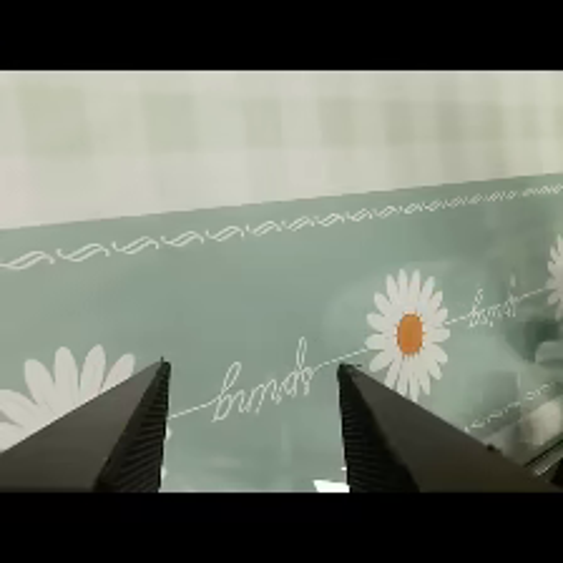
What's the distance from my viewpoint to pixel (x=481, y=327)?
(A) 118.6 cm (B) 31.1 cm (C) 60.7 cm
C
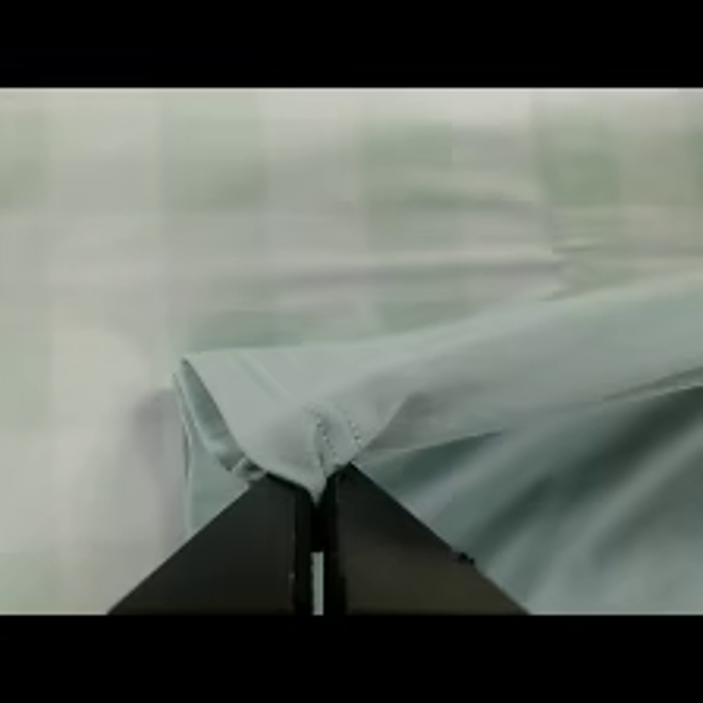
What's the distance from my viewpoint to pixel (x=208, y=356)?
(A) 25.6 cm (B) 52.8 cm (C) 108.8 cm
A
